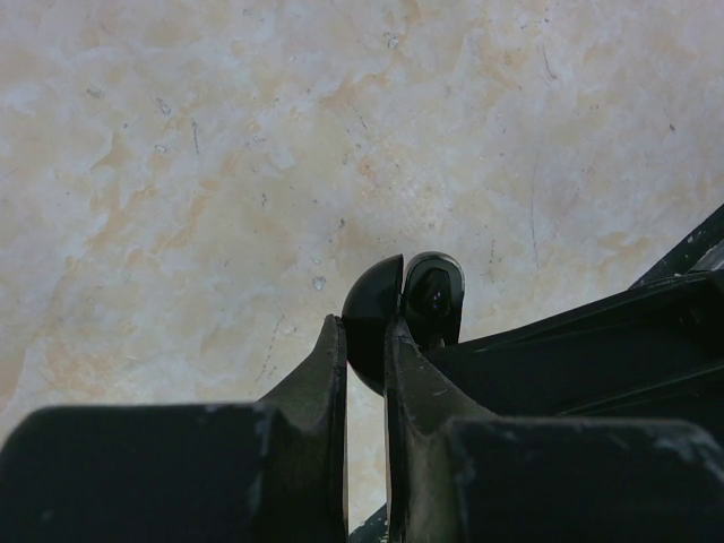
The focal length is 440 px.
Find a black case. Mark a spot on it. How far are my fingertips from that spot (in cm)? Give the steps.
Where the fingertips would meet: at (370, 329), depth ≈ 14.9 cm
Black case: at (373, 300), depth ≈ 13.7 cm
Forward = object depth − fingertip depth = 13.7 − 14.9 = -1.2 cm
Right of the fingertips ≈ 0.1 cm
Down from the fingertips ≈ -1.0 cm
Distance = √(forward² + right² + down²) = √((-1.2)² + 0.1² + (-1.0)²) = 1.6 cm
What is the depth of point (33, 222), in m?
0.257
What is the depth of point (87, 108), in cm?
25.8
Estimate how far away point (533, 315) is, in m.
0.346
